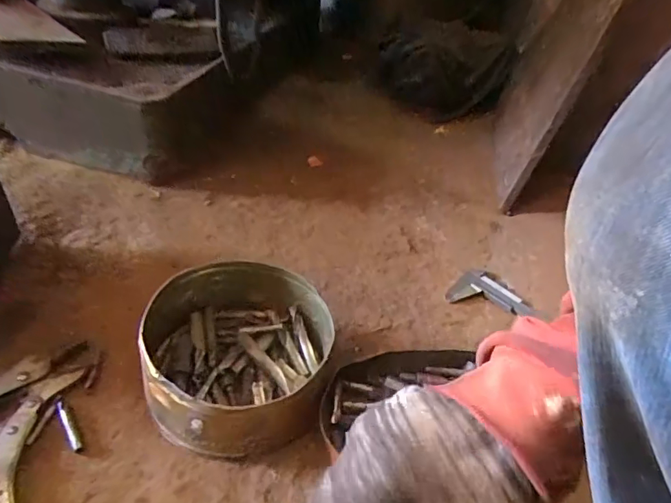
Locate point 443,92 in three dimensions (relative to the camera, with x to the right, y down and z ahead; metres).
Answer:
(0.255, -0.375, 1.151)

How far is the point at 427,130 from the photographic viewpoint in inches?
49.69

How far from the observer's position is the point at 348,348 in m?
0.602

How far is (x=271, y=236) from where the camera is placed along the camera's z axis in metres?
0.724

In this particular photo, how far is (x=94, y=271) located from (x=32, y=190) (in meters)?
0.196

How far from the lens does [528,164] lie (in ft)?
2.743

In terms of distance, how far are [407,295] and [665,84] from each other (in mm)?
540

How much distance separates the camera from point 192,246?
702 millimetres

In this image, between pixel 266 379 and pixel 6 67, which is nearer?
pixel 266 379

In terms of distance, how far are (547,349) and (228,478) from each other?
0.315 meters

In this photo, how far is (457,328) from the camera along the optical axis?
65.9 centimetres

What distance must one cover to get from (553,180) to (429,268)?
0.308m

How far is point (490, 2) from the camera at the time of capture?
1.232 metres

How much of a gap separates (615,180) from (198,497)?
421 mm

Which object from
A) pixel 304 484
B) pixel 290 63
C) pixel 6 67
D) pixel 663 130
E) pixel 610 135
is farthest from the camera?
pixel 290 63

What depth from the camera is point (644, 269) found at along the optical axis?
14.8cm

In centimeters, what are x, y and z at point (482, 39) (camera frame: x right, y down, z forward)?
(34.5, -49.7, 114.2)

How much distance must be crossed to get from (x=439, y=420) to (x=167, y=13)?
851 millimetres

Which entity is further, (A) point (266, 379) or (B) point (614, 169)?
(A) point (266, 379)

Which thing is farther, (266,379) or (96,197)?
(96,197)

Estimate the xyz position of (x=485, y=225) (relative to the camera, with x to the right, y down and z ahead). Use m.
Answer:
(0.261, -0.045, 0.849)

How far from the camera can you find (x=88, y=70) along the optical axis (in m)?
0.739

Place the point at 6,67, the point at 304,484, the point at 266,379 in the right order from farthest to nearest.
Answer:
the point at 6,67, the point at 266,379, the point at 304,484
